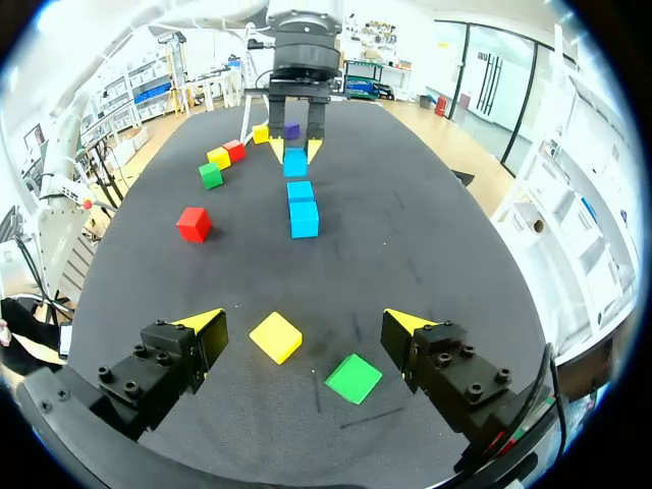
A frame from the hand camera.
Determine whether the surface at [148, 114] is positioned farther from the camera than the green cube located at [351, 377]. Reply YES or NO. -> YES
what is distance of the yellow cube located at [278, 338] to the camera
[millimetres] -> 148 mm
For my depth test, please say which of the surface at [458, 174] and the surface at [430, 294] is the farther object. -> the surface at [458, 174]
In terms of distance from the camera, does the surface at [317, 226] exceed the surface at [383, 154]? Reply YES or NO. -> NO
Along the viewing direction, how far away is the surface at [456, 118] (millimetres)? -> 3130 mm
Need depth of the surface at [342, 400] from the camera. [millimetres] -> 140 mm
